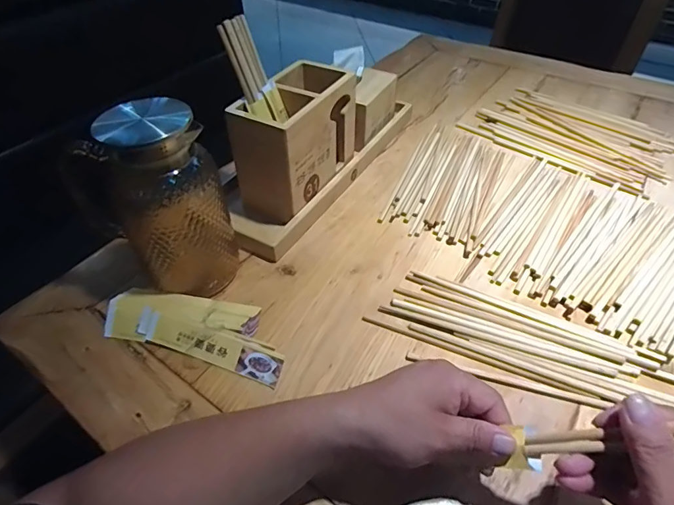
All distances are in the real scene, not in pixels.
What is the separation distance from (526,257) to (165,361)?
1.432 ft

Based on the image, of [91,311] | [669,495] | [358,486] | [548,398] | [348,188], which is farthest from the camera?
[348,188]

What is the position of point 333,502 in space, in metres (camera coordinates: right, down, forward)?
(-0.004, 0.205, 0.353)

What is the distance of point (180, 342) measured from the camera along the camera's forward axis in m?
0.44

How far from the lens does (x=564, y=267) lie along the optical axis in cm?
51.9

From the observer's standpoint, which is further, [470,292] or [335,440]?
[470,292]

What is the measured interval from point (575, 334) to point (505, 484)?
0.596ft

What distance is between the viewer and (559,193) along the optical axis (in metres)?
0.62

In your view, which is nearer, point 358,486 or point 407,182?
point 358,486

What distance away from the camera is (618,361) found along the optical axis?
1.423ft

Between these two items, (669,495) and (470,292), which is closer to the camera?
(669,495)

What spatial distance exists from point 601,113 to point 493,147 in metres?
0.24

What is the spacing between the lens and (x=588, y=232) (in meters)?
0.56

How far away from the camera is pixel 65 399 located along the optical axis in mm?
404

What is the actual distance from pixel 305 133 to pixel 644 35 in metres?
1.29

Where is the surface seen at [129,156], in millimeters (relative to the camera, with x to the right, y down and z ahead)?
(-196, -91, 392)

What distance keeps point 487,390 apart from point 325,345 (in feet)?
0.59

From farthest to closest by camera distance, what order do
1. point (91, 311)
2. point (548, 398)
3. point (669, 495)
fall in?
point (91, 311) > point (548, 398) > point (669, 495)

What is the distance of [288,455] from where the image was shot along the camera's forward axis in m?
0.30

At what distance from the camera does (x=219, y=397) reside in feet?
1.36

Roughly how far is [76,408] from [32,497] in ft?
0.40

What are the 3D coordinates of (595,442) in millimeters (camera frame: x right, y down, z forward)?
(168, 123, 287)

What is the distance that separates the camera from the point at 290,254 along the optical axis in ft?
1.79
